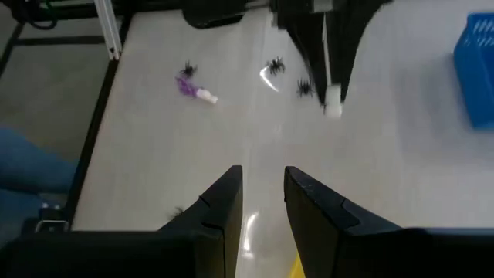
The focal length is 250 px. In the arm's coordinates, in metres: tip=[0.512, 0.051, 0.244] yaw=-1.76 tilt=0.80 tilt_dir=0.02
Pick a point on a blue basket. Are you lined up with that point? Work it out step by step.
Blue basket: at (474, 49)
Going straight down, the gripper lands at: (291, 225)
Offset right in the picture ≈ 0.241 m
Offset up in the picture ≈ 0.200 m
Picture right, in the arm's axes = (cos(yaw), sin(yaw)) = (cos(-1.76), sin(-1.76)) = (-0.188, -0.982)
Picture up, in the arm's axes = (-sin(yaw), cos(yaw)) = (0.982, -0.188)
Move = offset right × picture right + offset up × picture up = 0.241 × (-0.188, -0.982) + 0.200 × (0.982, -0.188) = (0.151, -0.274) m
New position = tip + move = (0.512, 0.051) + (0.151, -0.274) = (0.663, -0.223) m
Distance to move = √(0.151² + (-0.274)²) = 0.313 m
Lined up (within 0.02 m)? 0.313 ≥ 0.02, so no
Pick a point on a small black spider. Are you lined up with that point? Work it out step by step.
Small black spider: at (275, 64)
Going straight down, the gripper lands at: (291, 225)
Offset right in the picture ≈ -0.009 m
Offset up in the picture ≈ 0.246 m
Picture right, in the arm's axes = (cos(yaw), sin(yaw)) = (cos(-1.76), sin(-1.76)) = (-0.188, -0.982)
Picture up, in the arm's axes = (-sin(yaw), cos(yaw)) = (0.982, -0.188)
Move = offset right × picture right + offset up × picture up = -0.009 × (-0.188, -0.982) + 0.246 × (0.982, -0.188) = (0.243, -0.037) m
New position = tip + move = (0.512, 0.051) + (0.243, -0.037) = (0.755, 0.014) m
Distance to move = √(0.243² + (-0.037)²) = 0.246 m
Lined up (within 0.02 m)? 0.246 ≥ 0.02, so no
